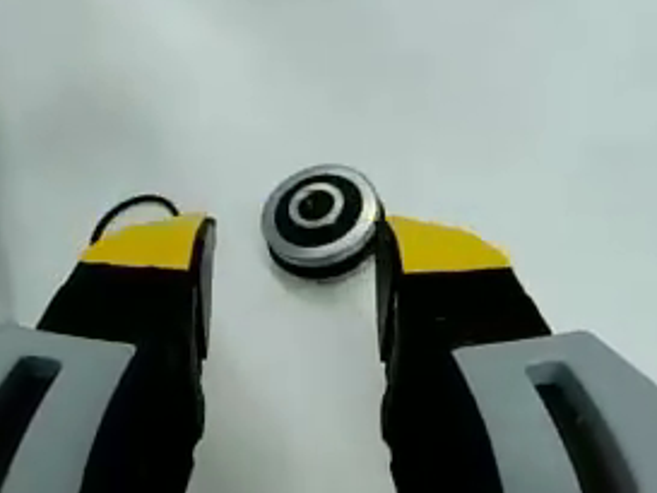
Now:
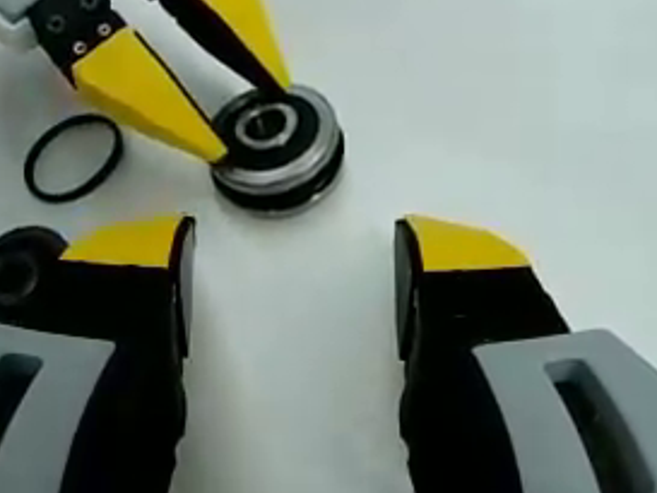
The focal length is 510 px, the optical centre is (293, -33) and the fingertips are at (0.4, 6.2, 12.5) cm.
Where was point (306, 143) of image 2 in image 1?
[351, 222]
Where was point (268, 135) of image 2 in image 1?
[317, 215]
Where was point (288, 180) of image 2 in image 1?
[335, 254]
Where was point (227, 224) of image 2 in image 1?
[277, 288]
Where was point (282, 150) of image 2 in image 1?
[330, 229]
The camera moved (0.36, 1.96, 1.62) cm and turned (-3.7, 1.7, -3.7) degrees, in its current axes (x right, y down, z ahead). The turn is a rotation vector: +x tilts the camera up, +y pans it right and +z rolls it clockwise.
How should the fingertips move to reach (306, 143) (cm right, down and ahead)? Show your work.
Same point in image 1: (351, 222)
Lens distortion: too large to triangulate
Depth by eye: about 14.0 cm
Right of the camera: about 0.4 cm
Down from the camera: about 5.0 cm
From the fingertips = (right, down, depth) - fingertips = (0.4, 5.0, 14.0) - (0.4, 6.2, 12.5) = (0.0, -1.2, 1.5) cm
Would closing now pinch that exact spot? maybe
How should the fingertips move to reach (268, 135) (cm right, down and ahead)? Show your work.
Same point in image 1: (317, 215)
Lens distortion: too large to triangulate
Depth by eye: about 14.5 cm
Right of the camera: about -0.7 cm
Down from the camera: about 5.0 cm
From the fingertips = (right, down, depth) - fingertips = (-0.7, 5.0, 14.5) - (0.4, 6.2, 12.5) = (-1.1, -1.2, 2.0) cm
Would closing now pinch that exact spot? no
